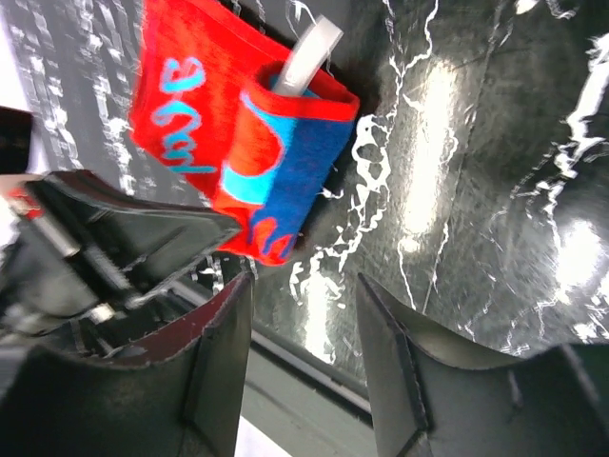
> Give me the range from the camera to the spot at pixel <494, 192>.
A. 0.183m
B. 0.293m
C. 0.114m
A. 0.183m
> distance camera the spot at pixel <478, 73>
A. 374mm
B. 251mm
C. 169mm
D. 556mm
C. 169mm
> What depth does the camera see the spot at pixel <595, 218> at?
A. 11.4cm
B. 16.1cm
B. 16.1cm
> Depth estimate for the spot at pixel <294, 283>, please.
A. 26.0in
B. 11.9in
B. 11.9in
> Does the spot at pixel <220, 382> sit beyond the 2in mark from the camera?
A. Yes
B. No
A. Yes
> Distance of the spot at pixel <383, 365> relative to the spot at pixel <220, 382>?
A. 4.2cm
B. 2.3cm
A. 4.2cm
